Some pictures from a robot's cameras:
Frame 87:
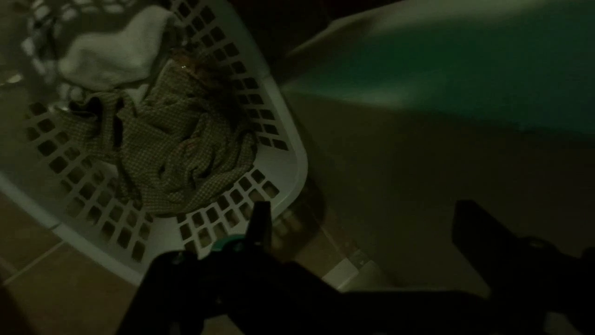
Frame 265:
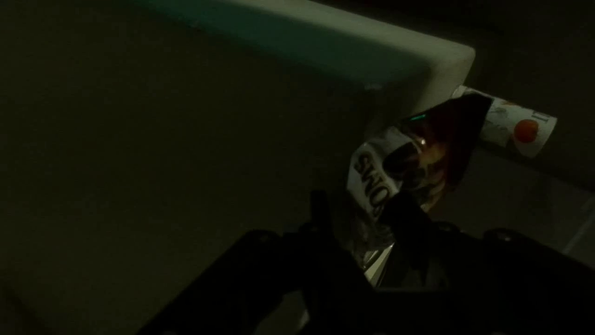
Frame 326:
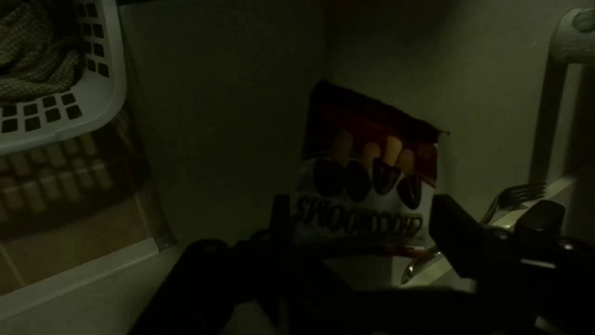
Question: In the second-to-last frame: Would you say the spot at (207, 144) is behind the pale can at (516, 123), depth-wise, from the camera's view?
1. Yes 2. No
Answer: 2

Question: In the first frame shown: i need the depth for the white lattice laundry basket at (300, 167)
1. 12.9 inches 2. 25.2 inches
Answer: 2

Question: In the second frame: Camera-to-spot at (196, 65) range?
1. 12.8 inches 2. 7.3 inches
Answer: 2

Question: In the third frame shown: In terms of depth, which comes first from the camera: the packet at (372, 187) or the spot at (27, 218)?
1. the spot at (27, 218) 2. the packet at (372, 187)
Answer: 2

